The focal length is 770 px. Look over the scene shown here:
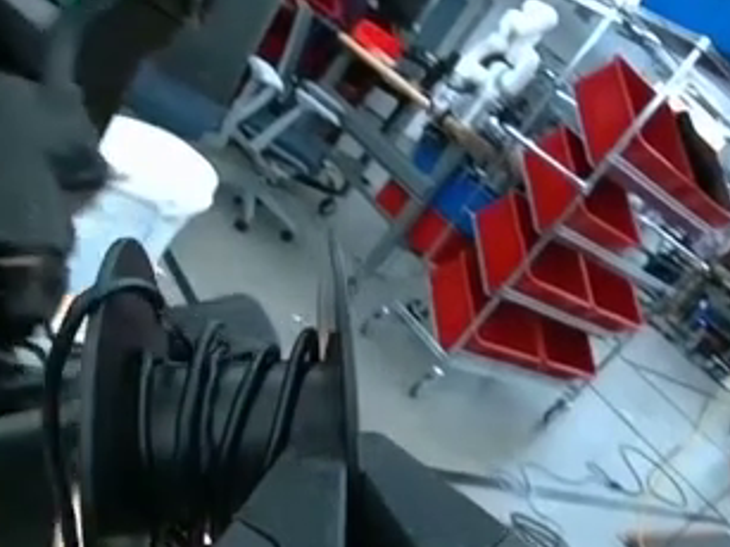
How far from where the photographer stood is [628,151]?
3.139 meters

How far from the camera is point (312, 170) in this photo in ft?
13.040

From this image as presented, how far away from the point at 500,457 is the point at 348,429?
3390 mm

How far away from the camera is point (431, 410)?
10.865 feet

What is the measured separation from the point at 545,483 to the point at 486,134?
1575 mm

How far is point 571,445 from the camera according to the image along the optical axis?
4.001 metres

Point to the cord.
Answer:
[198,407]

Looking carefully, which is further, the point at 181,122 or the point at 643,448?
the point at 643,448

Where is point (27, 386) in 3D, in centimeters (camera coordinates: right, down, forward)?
(-7.6, 2.5, 16.3)

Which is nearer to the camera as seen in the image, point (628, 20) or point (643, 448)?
point (628, 20)

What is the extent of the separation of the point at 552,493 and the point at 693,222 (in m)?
1.338

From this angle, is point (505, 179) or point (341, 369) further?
point (505, 179)

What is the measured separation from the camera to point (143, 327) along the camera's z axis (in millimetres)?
129

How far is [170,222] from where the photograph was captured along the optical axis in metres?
1.882

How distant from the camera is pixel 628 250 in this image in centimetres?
352.2

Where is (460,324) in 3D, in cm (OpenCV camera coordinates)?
(39.5, 22.5, 336.4)

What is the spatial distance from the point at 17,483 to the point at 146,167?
1.738 metres

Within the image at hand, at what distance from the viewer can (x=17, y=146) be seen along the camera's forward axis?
0.129m
